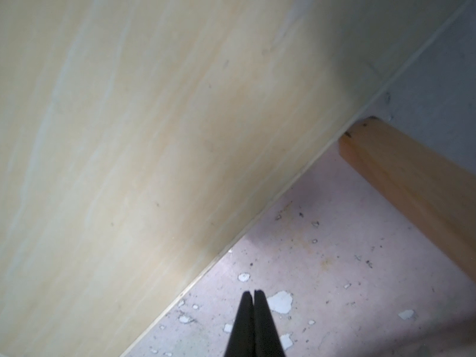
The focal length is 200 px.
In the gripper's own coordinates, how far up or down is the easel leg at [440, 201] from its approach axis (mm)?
Around 57 millimetres up, I think.
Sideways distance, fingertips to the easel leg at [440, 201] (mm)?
Looks like 57 millimetres right.
